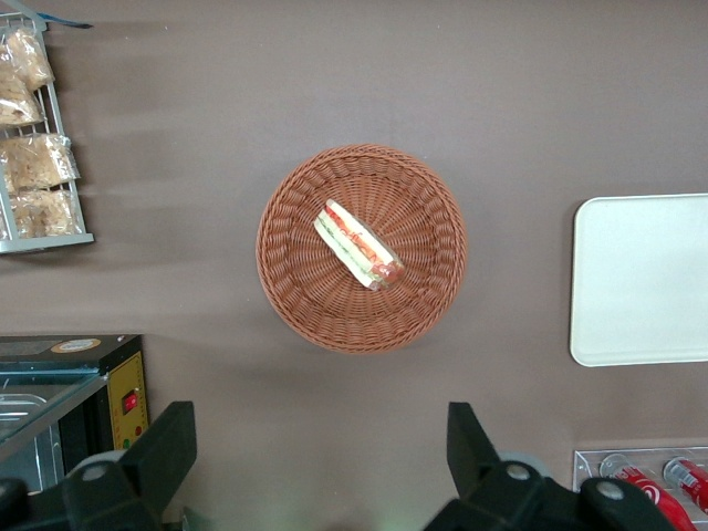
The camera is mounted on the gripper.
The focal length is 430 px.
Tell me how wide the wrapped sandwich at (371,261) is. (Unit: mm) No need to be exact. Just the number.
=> 54
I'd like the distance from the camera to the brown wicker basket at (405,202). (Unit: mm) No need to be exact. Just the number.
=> 600
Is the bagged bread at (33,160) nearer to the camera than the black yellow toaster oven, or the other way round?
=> black yellow toaster oven
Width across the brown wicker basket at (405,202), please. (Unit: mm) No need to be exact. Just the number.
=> 276
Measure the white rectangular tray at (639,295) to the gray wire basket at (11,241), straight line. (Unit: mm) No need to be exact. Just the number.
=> 835
